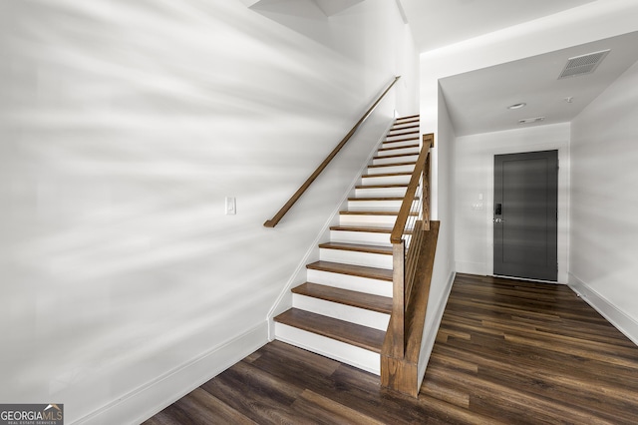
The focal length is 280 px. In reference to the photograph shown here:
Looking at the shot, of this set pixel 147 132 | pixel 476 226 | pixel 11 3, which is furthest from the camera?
pixel 476 226

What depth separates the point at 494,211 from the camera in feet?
14.7

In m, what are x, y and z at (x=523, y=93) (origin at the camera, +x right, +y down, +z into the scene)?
(2.11, -1.23, 2.93)

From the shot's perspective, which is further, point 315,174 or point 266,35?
point 315,174

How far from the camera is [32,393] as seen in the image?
1.19 m

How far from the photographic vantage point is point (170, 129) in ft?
5.32

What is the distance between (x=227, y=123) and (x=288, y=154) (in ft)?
2.18

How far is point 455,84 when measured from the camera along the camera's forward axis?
273 centimetres

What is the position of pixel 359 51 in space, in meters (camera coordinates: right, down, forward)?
(0.55, -2.18, 3.84)

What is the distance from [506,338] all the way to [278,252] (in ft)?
6.83

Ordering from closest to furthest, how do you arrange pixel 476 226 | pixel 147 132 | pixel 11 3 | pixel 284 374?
1. pixel 11 3
2. pixel 147 132
3. pixel 284 374
4. pixel 476 226

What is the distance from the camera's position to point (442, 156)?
304 cm

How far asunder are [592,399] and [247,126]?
2.80 metres

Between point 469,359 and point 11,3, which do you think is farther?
point 469,359

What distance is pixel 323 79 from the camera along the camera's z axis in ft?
9.68

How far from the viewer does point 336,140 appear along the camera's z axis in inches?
126

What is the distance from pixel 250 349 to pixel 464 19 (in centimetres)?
303

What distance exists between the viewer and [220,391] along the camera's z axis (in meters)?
1.77

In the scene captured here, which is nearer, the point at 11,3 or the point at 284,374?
the point at 11,3

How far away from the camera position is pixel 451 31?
7.75ft

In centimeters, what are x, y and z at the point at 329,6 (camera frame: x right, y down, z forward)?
(10, -204, 281)

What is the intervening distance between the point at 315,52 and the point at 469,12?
1.36 metres

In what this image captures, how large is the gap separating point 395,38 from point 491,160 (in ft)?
9.96
